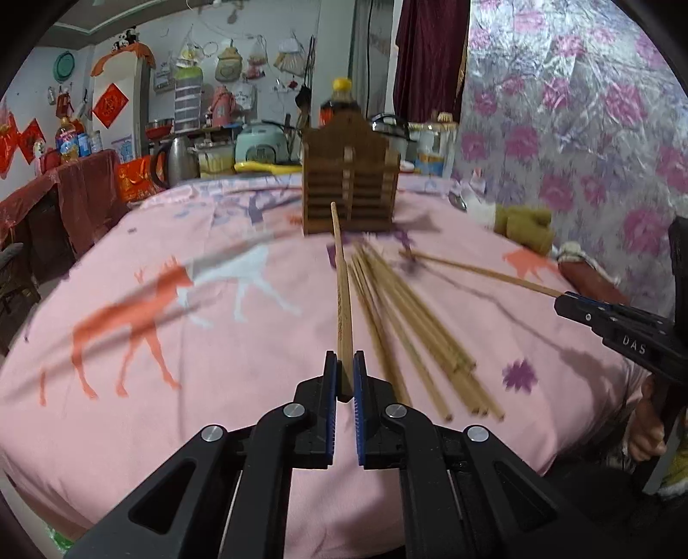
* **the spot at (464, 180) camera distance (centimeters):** 80.9
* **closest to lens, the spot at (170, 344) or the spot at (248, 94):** spot at (170, 344)
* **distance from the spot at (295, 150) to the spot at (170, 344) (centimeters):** 101.5
